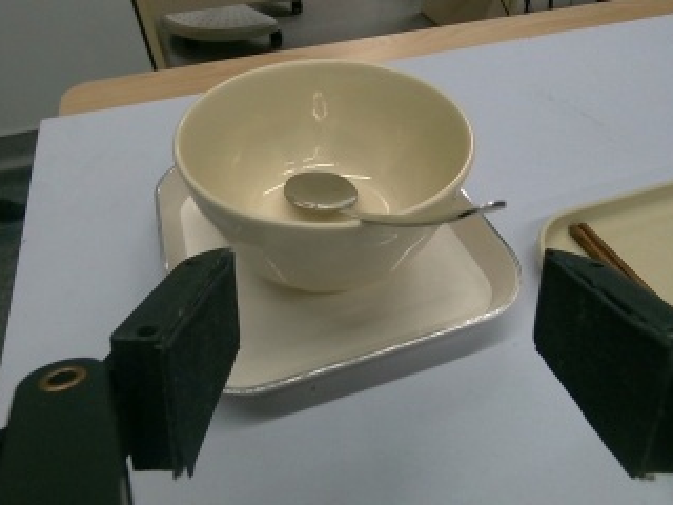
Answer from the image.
1. Find the distance between pixel (80, 158) and the camera. Use millimetres.
286 mm.
2. Find the distance between the small plate seen at (480, 276) and the camera. Use millimetres.
217 mm.
3. Find the distance between the bowl seen at (324, 135) and the camera. Use millimetres.
244 mm.
4. Find the distance between the spoon seen at (320, 192) and the camera. Use millimetres.
230 mm.
5. Find the distance between pixel (499, 70) and the camera. Use millimetres.
365 mm.
6. Find the distance between pixel (510, 384) and the camera. Use millimetres.
183 mm.
